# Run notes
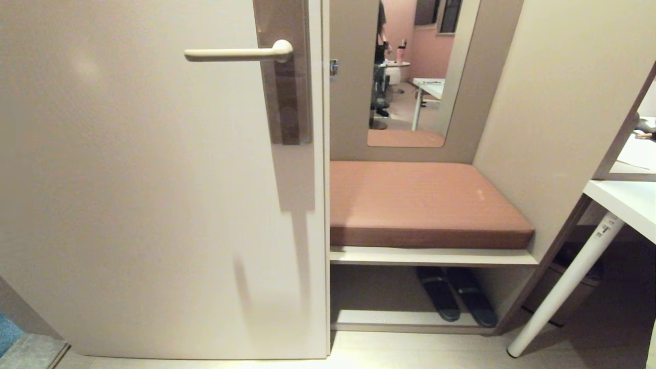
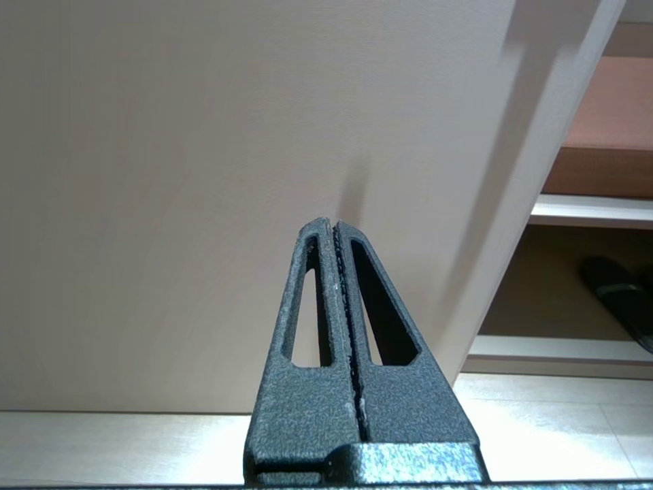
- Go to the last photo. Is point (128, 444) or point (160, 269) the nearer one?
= point (160, 269)
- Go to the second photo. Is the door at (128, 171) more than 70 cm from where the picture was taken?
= No
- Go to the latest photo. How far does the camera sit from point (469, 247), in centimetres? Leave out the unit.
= 59.9
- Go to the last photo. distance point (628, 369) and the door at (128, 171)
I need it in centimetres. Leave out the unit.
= 105.1
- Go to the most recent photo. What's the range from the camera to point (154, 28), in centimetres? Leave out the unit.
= 40.5
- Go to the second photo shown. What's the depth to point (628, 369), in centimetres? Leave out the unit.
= 97.4
